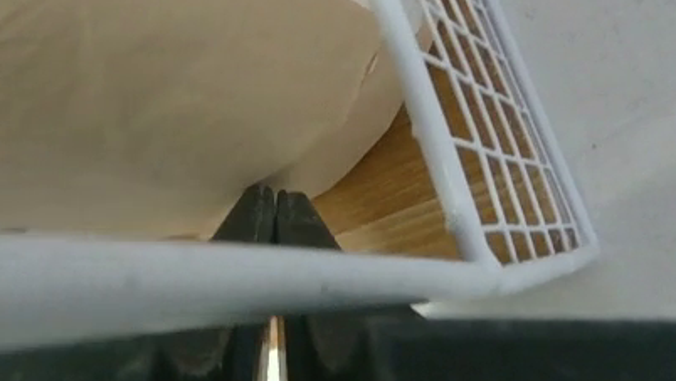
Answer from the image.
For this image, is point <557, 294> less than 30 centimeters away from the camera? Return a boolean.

True

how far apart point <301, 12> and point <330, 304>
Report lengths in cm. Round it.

5 centimeters.

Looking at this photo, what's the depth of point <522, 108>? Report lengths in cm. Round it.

16 centimeters.

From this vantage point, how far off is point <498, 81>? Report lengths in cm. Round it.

16 centimeters.

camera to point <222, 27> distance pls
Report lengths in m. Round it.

0.11 meters.

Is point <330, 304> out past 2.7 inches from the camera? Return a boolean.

True

